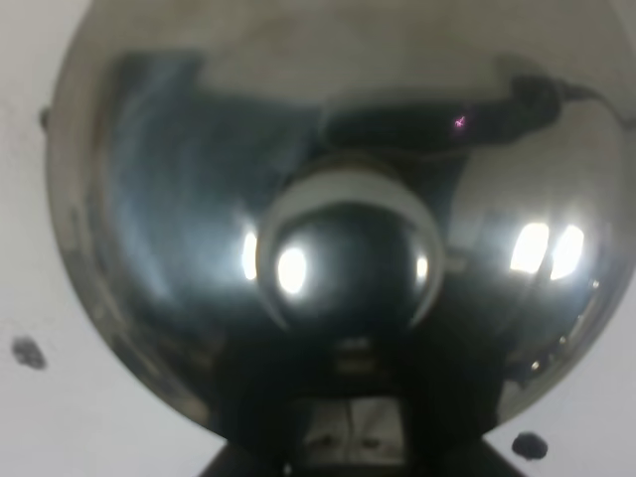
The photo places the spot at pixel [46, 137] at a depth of 0.175 m.
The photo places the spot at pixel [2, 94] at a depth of 0.174 m.
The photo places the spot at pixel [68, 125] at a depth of 0.172 m.
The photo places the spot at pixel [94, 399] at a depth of 0.198 m.
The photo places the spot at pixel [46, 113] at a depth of 0.175 m.
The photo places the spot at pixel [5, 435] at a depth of 0.204 m.
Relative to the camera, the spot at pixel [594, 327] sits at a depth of 0.177 m.
